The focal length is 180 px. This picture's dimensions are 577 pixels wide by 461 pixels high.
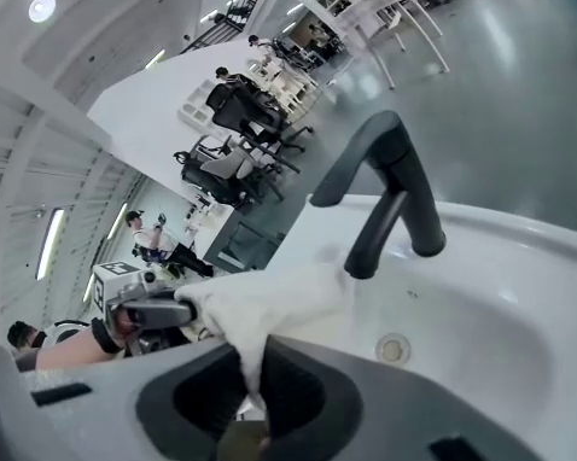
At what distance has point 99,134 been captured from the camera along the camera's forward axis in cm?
201.0

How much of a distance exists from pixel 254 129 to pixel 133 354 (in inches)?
83.11

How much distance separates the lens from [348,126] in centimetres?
157.0

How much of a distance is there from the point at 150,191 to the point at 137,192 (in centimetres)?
42.6

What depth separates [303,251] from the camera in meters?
0.40

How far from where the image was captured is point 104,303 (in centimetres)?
15.4

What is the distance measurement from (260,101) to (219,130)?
2.02 meters

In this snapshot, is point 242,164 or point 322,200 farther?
point 242,164

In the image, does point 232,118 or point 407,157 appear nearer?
point 407,157

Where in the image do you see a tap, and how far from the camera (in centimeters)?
(389, 192), 15.9 centimeters

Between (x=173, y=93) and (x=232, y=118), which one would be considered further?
(x=173, y=93)

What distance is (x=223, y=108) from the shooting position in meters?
1.60

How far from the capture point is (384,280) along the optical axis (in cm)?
26.2

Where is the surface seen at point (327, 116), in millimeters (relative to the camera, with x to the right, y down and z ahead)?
(500, -1359, 2039)

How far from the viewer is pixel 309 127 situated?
2.15 meters

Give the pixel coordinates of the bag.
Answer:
(273,295)

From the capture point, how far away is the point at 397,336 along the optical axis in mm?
265

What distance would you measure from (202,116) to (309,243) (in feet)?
12.63

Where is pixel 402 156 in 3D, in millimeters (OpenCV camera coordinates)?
(89, -58, 131)
